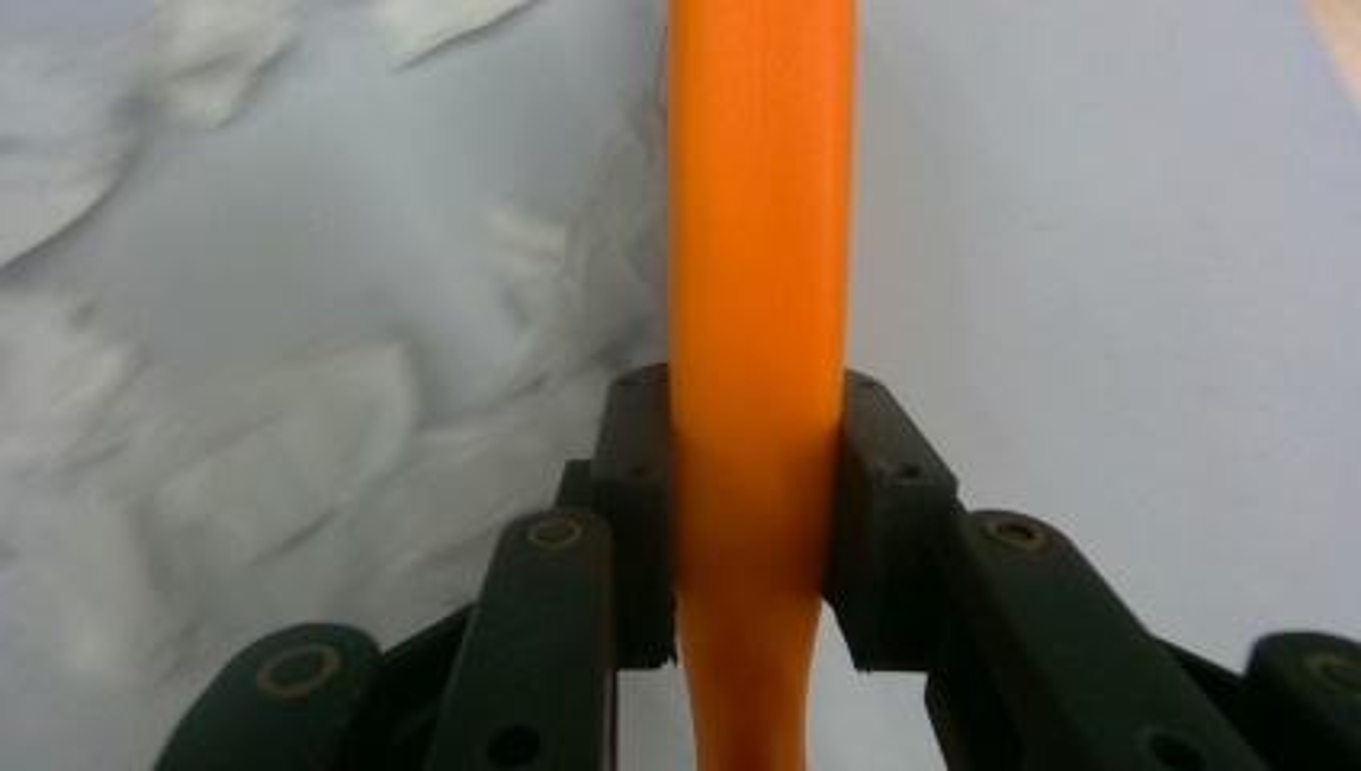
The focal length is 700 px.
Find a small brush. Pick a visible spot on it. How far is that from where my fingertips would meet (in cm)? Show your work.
Where the fingertips would meet: pixel (734, 425), depth ≈ 11.2 cm
Small brush: pixel (759, 194), depth ≈ 8.1 cm
Forward = object depth - fingertip depth = 8.1 - 11.2 = -3.1 cm
Right of the fingertips ≈ 0.0 cm
Down from the fingertips ≈ -2.9 cm
Total distance = √(forward² + right² + down²) = √((-3.1)² + 0.0² + (-2.9)²) = 4.2 cm
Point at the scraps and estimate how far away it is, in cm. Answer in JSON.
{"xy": [287, 435], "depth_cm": 14.3}
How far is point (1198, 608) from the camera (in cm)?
17.3
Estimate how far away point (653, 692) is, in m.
0.153
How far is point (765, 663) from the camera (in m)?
0.094
